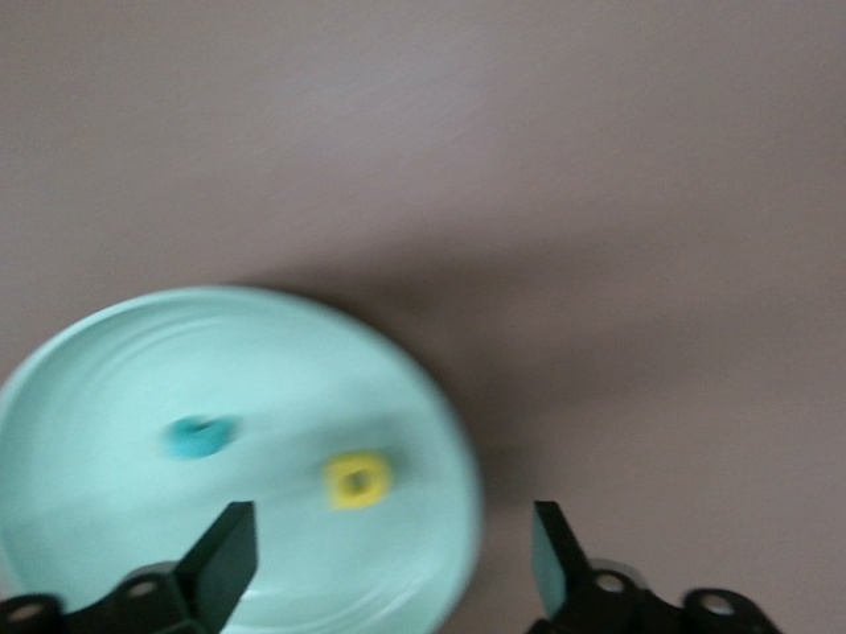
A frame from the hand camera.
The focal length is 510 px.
Which side of the teal letter do I nudge, right or left, so it ends up closer to the middle of the image?
=> Left
Should someone push the teal letter rightward, as the camera sees it, to bring it within the gripper's reach?
=> Yes
